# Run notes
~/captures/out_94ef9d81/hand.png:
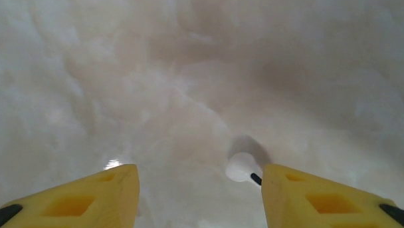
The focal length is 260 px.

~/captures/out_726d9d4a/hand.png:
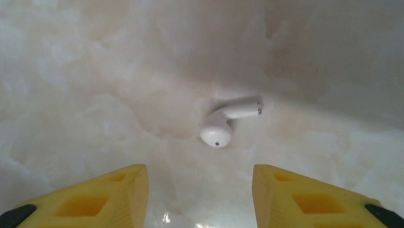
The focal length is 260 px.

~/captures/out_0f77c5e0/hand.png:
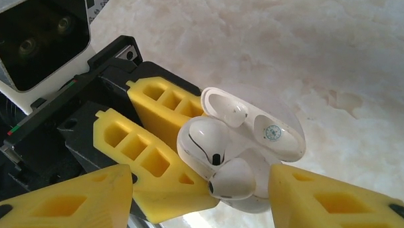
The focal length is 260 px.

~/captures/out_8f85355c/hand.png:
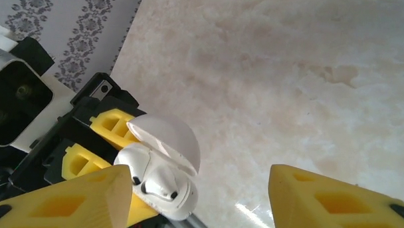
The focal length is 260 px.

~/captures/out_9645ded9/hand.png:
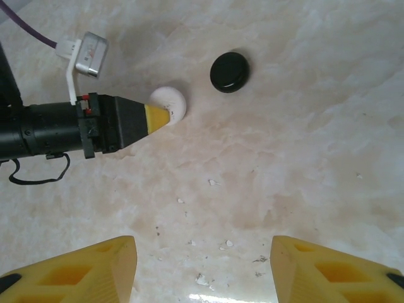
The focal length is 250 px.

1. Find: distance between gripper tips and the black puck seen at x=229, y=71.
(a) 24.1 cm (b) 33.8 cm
a
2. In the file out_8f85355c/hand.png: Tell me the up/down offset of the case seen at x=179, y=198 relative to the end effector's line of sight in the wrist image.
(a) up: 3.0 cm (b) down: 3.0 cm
b
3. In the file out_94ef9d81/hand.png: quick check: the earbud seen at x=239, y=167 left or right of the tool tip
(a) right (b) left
a
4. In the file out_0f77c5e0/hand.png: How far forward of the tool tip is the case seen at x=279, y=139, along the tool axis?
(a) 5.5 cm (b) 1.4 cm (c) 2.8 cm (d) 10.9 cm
b
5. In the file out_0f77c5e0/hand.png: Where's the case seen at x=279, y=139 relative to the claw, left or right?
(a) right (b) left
a
